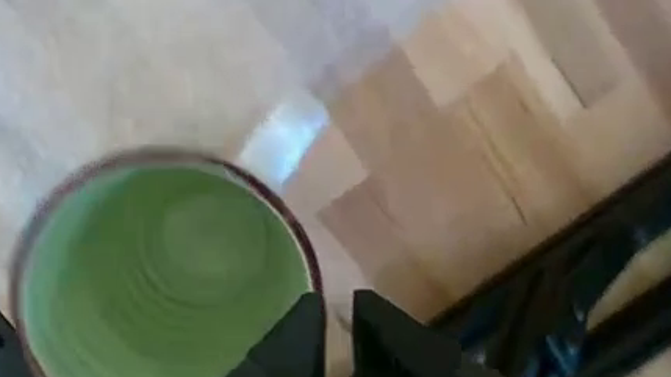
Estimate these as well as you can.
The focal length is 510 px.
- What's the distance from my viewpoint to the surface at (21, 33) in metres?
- 0.222m
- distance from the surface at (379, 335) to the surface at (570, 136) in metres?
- 0.209m
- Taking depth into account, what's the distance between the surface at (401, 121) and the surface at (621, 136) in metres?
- 0.110m
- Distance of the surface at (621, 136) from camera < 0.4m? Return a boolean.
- true
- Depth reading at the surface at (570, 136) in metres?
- 0.259m
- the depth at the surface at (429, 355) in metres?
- 0.074m
